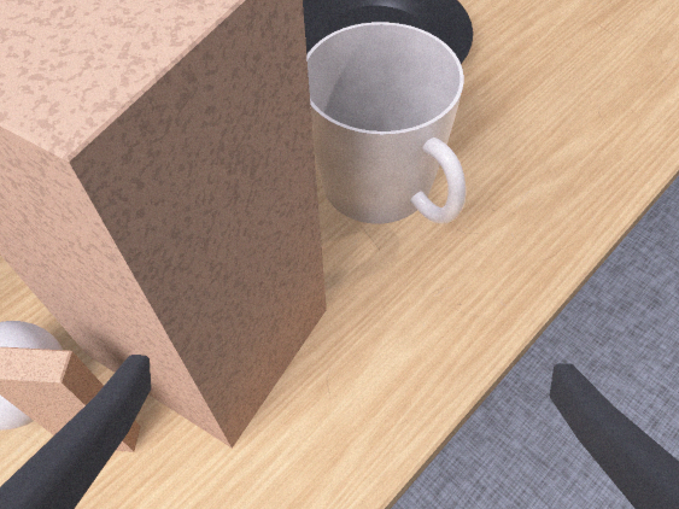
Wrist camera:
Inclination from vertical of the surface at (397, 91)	6 degrees
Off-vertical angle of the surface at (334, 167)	5 degrees
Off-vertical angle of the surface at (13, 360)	90 degrees
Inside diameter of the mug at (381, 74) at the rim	8.9 cm
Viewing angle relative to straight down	32 degrees
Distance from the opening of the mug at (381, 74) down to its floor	8.6 cm
